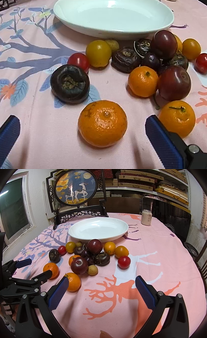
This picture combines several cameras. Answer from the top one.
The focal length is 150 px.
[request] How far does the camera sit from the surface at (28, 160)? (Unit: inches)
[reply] The camera sees the surface at (28, 160) at a depth of 4.9 inches.
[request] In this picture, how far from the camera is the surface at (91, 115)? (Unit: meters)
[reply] From the viewpoint of this photo, the surface at (91, 115) is 0.131 meters away.
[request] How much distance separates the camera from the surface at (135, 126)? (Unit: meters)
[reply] From the viewpoint of this photo, the surface at (135, 126) is 0.159 meters away.
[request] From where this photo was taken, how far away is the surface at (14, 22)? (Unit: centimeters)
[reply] The estimated depth of the surface at (14, 22) from the camera is 31.3 centimeters.
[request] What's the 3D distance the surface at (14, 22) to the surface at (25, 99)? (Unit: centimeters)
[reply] Measured in 3D, the distance from the surface at (14, 22) to the surface at (25, 99) is 25.2 centimeters.
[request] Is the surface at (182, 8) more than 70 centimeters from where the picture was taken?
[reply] no
